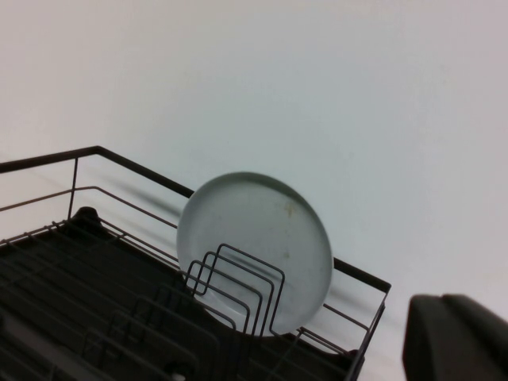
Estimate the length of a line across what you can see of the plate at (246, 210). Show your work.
Actual size ~ 19.4 cm
Edges: (198, 189), (311, 318)
Size in pixels = sqrt((311 - 198)**2 + (318 - 189)**2) = 171 px
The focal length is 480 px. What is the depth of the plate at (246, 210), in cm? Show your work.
Depth = focal length * actual size / size in pixels = 480 * 19.4 / 171 = 54.5 cm
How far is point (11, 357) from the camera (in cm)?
39.6
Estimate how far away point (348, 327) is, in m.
0.598
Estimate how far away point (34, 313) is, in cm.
48.1
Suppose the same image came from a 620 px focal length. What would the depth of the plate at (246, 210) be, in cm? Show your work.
Depth = focal length * actual size / size in pixels = 620 * 19.4 / 171 = 70.3 cm
